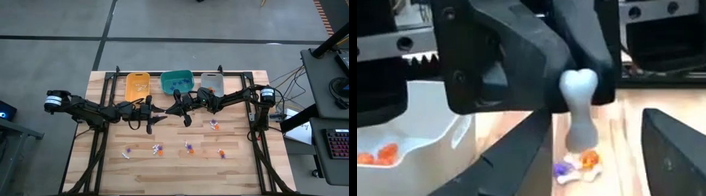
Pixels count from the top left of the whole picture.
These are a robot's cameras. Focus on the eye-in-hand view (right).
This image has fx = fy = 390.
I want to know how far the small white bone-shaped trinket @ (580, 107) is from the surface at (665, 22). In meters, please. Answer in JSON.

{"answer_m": 0.114}

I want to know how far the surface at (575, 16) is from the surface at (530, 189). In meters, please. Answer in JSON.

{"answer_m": 0.068}

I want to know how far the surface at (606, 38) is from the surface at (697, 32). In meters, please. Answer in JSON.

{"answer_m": 0.061}

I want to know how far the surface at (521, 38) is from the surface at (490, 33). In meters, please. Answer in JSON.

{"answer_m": 0.036}

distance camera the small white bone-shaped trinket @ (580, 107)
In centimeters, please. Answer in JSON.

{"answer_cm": 9.6}

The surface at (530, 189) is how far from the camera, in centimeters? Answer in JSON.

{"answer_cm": 7.3}

